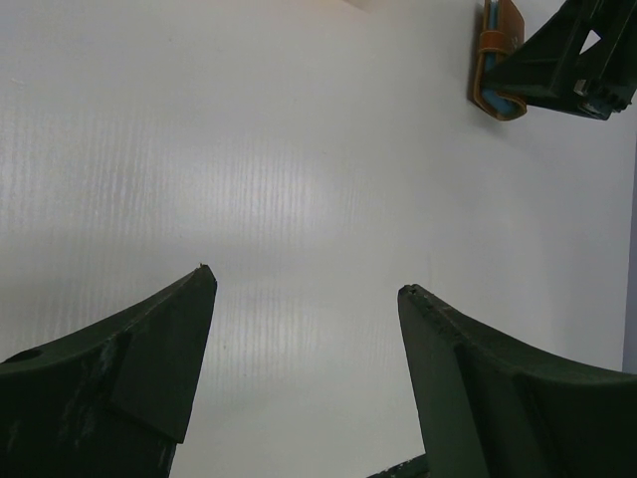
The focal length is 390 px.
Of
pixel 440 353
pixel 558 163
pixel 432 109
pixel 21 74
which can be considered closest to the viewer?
pixel 440 353

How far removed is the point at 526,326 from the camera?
1.537ft

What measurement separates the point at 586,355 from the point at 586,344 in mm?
19

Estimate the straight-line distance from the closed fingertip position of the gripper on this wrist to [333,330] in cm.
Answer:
15.3

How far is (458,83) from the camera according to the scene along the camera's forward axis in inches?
14.70

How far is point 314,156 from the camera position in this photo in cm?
27.8

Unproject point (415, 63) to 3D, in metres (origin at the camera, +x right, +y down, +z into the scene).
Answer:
(0.082, -0.157, 0.337)

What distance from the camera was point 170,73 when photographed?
0.716 ft

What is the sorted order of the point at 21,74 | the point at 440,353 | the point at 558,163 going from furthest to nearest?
the point at 558,163
the point at 21,74
the point at 440,353

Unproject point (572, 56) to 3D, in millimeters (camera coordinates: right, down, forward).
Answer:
(200, -149, 306)

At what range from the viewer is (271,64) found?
0.255 m

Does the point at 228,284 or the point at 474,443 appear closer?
the point at 474,443

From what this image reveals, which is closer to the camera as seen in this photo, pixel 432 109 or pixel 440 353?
pixel 440 353

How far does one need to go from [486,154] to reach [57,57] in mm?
371

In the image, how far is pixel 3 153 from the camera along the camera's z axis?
176mm

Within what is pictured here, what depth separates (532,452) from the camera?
0.060m

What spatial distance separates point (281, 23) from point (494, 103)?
23.8 cm

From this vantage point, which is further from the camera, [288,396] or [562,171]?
[562,171]

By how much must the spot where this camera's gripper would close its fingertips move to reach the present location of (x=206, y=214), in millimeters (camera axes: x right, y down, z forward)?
(-62, -36, 85)

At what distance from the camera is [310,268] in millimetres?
279

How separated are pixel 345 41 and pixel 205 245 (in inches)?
7.31

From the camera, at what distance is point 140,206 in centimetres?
21.2

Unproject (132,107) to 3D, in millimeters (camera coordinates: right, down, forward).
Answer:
(-101, -73, 208)

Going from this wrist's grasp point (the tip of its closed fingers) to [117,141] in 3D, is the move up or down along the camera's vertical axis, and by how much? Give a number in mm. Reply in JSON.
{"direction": "up", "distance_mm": 72}

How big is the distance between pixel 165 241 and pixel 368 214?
15.7cm

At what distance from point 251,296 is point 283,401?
3.16 inches

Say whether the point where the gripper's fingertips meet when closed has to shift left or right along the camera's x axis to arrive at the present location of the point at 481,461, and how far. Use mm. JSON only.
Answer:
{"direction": "right", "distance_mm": 37}
